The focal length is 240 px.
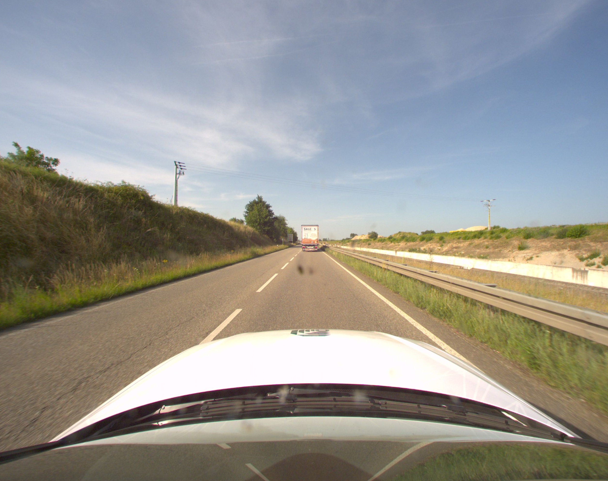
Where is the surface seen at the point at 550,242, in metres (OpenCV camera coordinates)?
(48.25, 0.33, 45.65)

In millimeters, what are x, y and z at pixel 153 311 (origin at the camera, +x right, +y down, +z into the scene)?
(-3502, 1629, 5527)

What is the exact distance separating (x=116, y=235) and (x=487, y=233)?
83224mm

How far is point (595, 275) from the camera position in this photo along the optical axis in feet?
83.4

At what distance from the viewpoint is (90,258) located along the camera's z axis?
10.4 m

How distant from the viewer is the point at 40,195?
11.8 m

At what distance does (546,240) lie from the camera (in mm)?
47162

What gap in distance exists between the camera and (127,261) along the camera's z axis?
40.3 feet

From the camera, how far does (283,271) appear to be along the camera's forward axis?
12.3 m

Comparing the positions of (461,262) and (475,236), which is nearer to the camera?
(461,262)

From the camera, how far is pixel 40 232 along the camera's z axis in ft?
31.2

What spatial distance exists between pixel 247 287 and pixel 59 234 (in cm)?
936

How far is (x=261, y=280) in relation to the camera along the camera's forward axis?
9.80 metres

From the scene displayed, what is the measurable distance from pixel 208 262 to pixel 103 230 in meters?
5.86

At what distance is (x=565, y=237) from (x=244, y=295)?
6341 cm

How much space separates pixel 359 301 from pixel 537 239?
65023 mm

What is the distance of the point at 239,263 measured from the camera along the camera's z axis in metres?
18.2

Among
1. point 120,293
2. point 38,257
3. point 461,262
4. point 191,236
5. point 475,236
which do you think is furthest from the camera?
point 475,236

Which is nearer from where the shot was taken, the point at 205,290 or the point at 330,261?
the point at 205,290

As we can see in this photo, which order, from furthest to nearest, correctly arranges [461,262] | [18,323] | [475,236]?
[475,236] > [461,262] > [18,323]

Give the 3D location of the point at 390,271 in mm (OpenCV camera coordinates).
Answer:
(3165, 1106, 8584)

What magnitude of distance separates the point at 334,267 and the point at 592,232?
56.6m

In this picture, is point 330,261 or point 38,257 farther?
point 330,261
